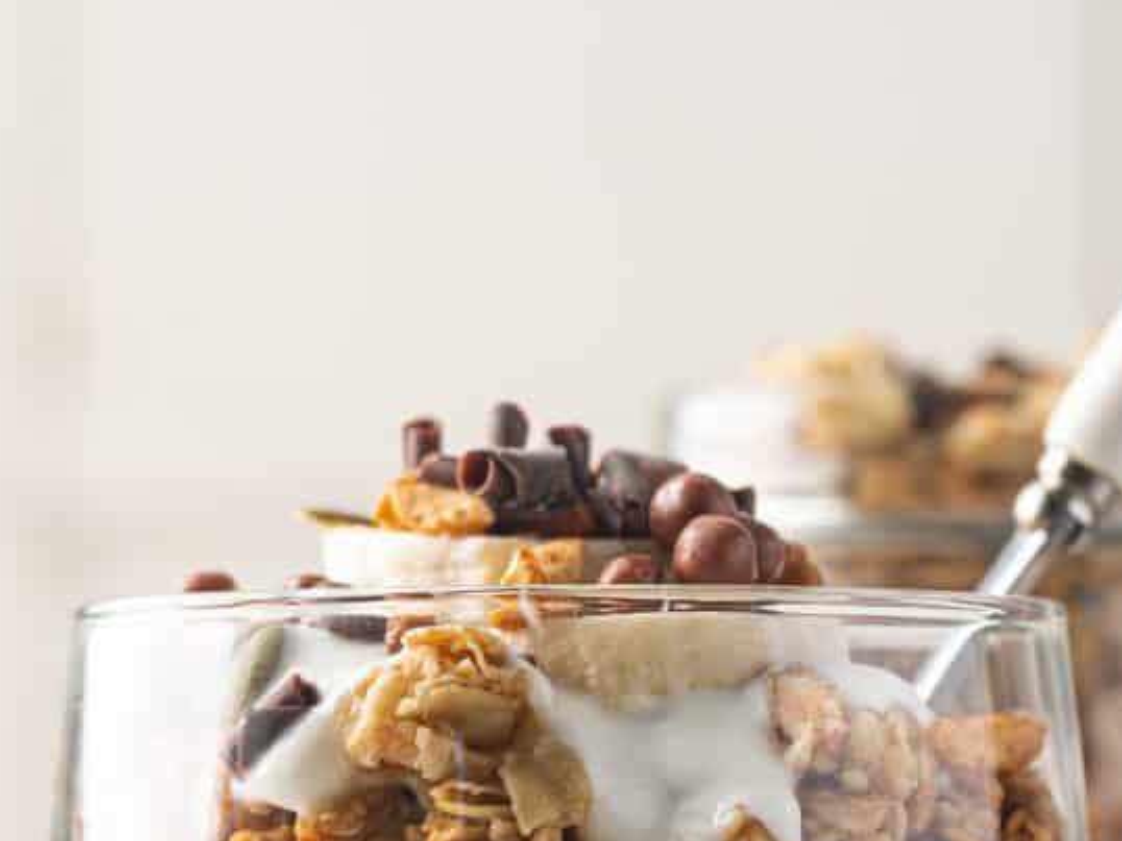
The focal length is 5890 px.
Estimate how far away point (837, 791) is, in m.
0.49
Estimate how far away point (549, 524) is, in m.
0.51
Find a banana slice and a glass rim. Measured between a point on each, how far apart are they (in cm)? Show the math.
Banana slice: at (672, 652), depth ≈ 48.3 cm
Glass rim: at (610, 602), depth ≈ 48.3 cm
Difference across the image ≈ 0.7 cm
Depth difference = 48.3 - 48.3 = 0.0 cm
Total distance = sqrt(difference across the image^2 + depth difference^2) = sqrt(0.7^2 + 0.0^2) = 0.7 cm
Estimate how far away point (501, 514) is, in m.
0.51
